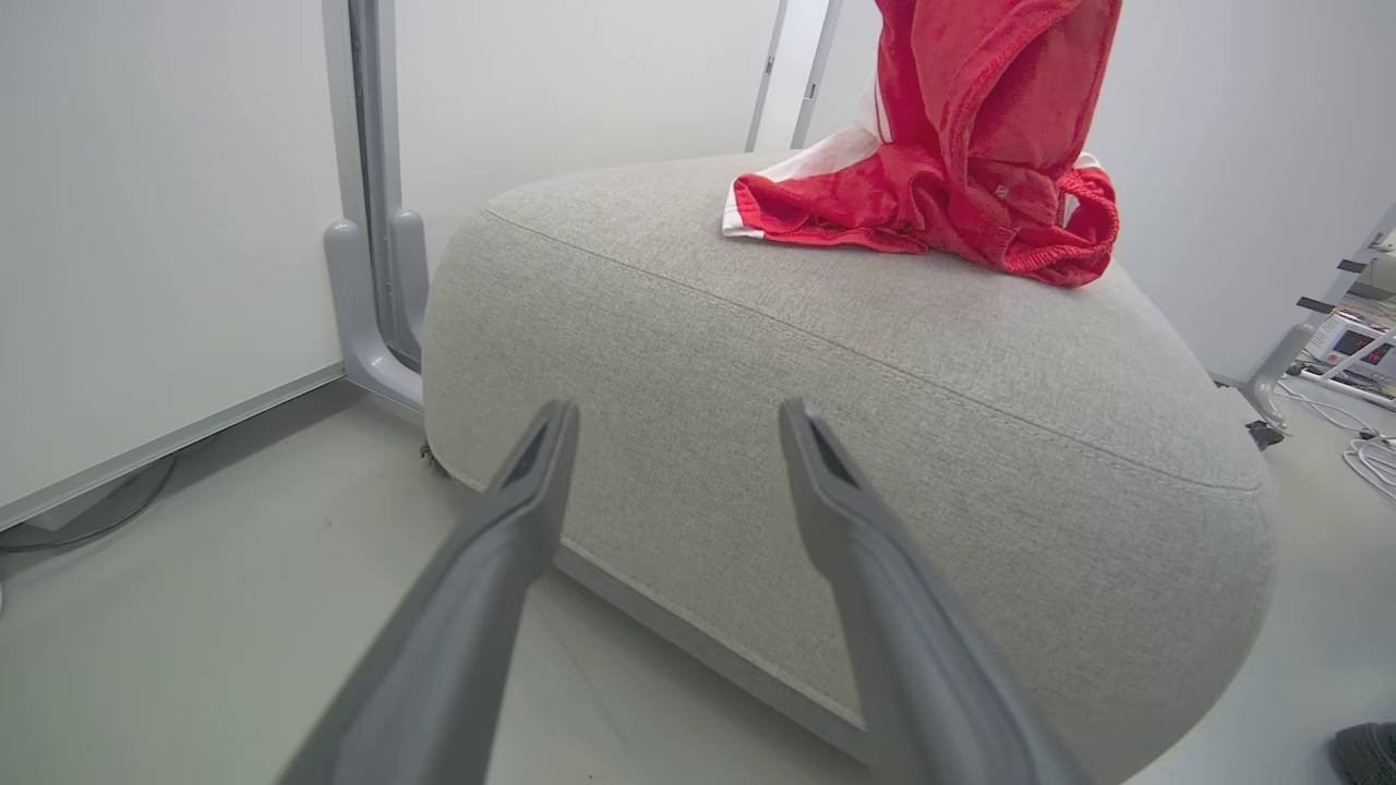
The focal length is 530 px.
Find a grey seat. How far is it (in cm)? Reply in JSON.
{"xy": [1015, 396], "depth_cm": 25.5}
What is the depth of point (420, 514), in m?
0.548
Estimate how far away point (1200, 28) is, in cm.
86.9
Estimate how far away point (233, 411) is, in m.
0.518
